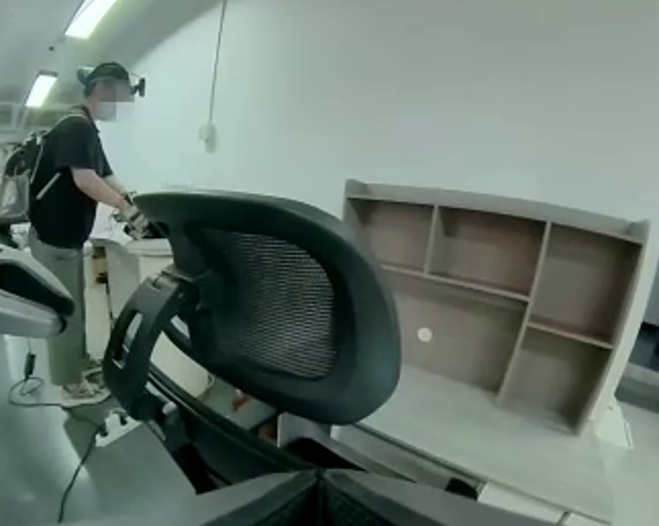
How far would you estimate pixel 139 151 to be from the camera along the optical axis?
2.488 meters

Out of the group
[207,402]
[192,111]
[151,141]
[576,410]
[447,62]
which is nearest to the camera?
[576,410]

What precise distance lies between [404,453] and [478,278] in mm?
581

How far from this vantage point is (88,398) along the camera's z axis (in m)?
1.137

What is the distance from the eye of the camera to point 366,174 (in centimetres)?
123.1

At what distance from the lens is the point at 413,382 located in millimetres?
959

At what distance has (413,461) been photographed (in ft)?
2.179

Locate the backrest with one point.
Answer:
(270, 298)

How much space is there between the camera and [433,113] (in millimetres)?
1052

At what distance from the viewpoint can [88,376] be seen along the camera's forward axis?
1.290 metres

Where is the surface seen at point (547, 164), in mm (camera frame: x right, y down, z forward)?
(664, -327, 847)

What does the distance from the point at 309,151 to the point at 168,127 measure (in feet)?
4.778

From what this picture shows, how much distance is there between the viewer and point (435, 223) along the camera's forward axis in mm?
941

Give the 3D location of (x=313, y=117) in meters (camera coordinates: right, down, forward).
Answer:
(-0.069, -0.659, 1.364)

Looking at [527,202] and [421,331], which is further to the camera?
[421,331]

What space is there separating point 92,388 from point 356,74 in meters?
1.863

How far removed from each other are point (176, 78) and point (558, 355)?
9.054 ft

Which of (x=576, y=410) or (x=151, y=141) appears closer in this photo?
(x=576, y=410)
